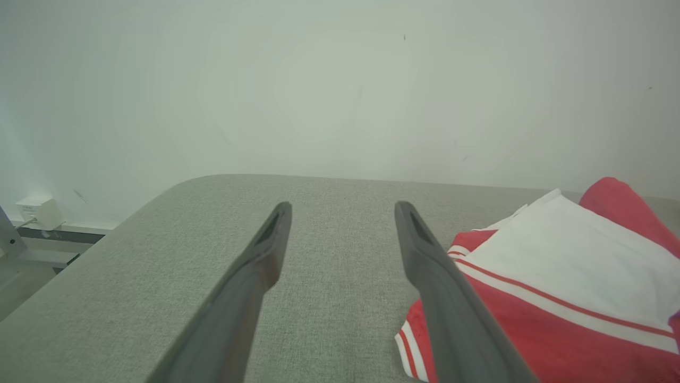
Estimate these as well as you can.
Question: Pick the farther one: the surface at (454,21) or the garment seen at (558,298).
Answer: The surface at (454,21).

Question: Say how far the garment seen at (558,298) is from the surface at (504,210).
Answer: About 8.6 inches.

Question: What's the distance to the surface at (291,286) from the camera position?
Answer: About 9.7 inches.

Question: Distance between the surface at (291,286) and the surface at (302,326) please
Answer: About 1.7 inches.

Question: From the camera's point of view, is the surface at (455,198) more than 40 inches away? Reply YES or NO.
Answer: NO.

Question: how far away is the surface at (302,326) from the camera in this shot
Answer: About 8.4 inches.

